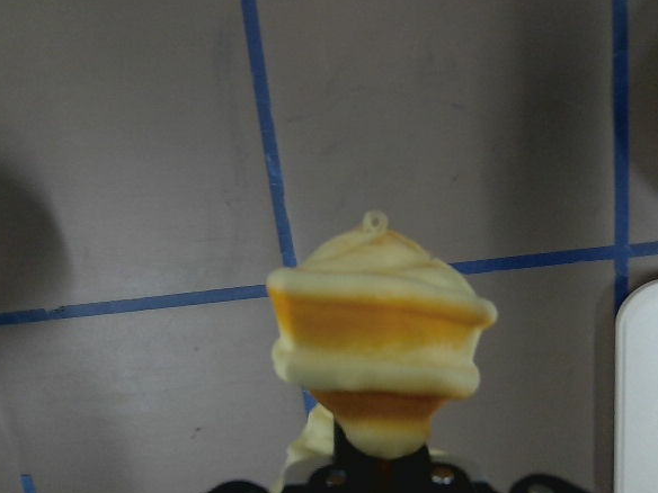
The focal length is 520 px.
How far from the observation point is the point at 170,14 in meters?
0.346

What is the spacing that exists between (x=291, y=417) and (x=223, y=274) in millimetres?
127

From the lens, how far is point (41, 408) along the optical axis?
1.380 feet

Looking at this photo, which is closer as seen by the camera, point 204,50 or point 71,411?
point 204,50

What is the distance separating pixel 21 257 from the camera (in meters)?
0.390

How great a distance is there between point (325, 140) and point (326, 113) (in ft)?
0.059

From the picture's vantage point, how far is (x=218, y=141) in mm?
365

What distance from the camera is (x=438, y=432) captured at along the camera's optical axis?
41.5 cm

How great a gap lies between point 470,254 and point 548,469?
0.636 ft

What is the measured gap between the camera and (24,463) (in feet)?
1.424

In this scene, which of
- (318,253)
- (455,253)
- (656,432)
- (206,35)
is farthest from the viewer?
(656,432)

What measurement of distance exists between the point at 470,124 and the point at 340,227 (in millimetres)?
114

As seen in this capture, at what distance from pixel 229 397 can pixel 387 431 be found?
309 mm

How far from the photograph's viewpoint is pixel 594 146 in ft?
1.171

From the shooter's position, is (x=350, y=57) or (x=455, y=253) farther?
(x=455, y=253)

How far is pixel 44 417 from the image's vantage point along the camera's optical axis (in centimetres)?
42.3

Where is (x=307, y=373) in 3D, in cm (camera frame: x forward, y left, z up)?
(12.6, 0.5, -3.1)

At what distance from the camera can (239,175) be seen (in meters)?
0.370

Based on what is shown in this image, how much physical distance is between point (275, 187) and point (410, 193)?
0.096 meters

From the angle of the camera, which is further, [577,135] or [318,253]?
[577,135]

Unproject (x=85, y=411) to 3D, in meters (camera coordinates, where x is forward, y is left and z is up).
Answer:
(0.420, 0.195, -0.132)

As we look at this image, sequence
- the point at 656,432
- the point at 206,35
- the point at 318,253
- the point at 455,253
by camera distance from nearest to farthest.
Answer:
the point at 318,253 → the point at 206,35 → the point at 455,253 → the point at 656,432

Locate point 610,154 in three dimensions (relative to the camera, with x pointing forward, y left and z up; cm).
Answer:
(35.8, -19.3, 6.3)
